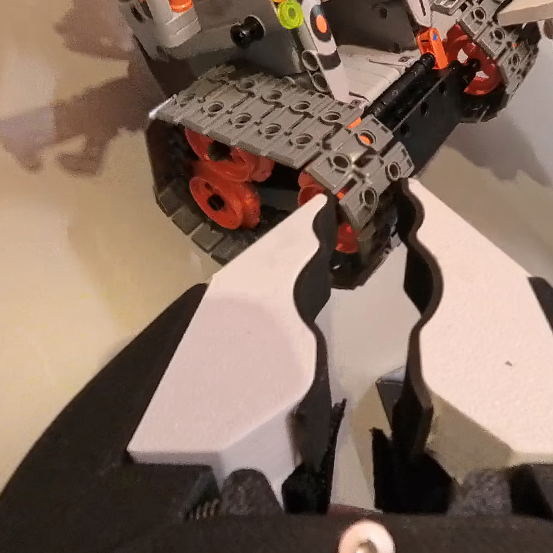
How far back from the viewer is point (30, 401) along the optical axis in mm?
216

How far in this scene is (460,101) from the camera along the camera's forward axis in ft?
0.588

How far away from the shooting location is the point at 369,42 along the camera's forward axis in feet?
0.569

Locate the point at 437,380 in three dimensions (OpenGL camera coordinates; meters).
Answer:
(0.026, -0.016, -0.071)

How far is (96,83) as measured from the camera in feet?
0.795

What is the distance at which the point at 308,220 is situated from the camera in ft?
0.371

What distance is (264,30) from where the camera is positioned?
5.48 inches

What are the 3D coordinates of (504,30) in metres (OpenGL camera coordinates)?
(0.100, 0.108, -0.175)

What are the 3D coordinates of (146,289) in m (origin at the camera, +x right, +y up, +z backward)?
(-0.057, -0.004, -0.234)

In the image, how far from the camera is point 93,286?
0.228 meters

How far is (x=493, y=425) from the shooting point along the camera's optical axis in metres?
0.063

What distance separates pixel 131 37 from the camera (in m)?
0.251

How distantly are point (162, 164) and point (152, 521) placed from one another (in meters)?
0.165
